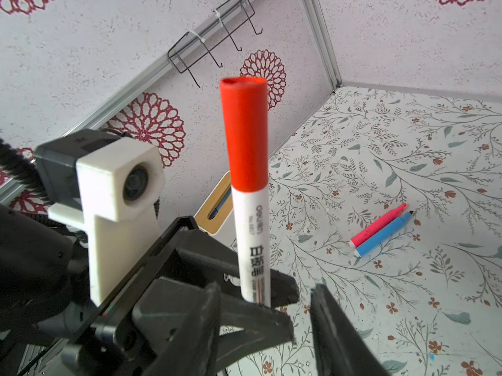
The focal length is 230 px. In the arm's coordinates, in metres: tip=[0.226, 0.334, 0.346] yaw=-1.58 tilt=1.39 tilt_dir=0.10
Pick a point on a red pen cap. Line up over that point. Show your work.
Red pen cap: at (246, 134)
Where the gripper would land: below the image
Offset right in the image ~ 0.025 m
Offset up in the image ~ 0.024 m
Image right, in the arm's axes = (cos(yaw), sin(yaw)) = (cos(-1.58), sin(-1.58)) = (-0.009, -1.000)
Image up, in the arm's axes = (-sin(yaw), cos(yaw)) = (1.000, -0.009)
Move = offset right * image right + offset up * image up = 0.025 * (-0.009, -1.000) + 0.024 * (1.000, -0.009) = (0.024, -0.025) m
New position = tip + move = (0.226, 0.334) + (0.024, -0.025) = (0.250, 0.309) m
Length of the move = sqrt(0.024**2 + (-0.025)**2) = 0.035 m
Lined up already (within 0.02 m)? 0.035 >= 0.02, so no
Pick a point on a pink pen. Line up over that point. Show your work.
Pink pen: at (377, 226)
Where the gripper would land: below the image
Offset right in the image ~ 0.062 m
Offset up in the image ~ 0.211 m
Image right, in the arm's axes = (cos(yaw), sin(yaw)) = (cos(-1.58), sin(-1.58)) = (-0.009, -1.000)
Image up, in the arm's axes = (-sin(yaw), cos(yaw)) = (1.000, -0.009)
Move = offset right * image right + offset up * image up = 0.062 * (-0.009, -1.000) + 0.211 * (1.000, -0.009) = (0.210, -0.064) m
New position = tip + move = (0.226, 0.334) + (0.210, -0.064) = (0.436, 0.270) m
Length of the move = sqrt(0.210**2 + (-0.064)**2) = 0.220 m
Lined up already (within 0.02 m)? 0.220 >= 0.02, so no
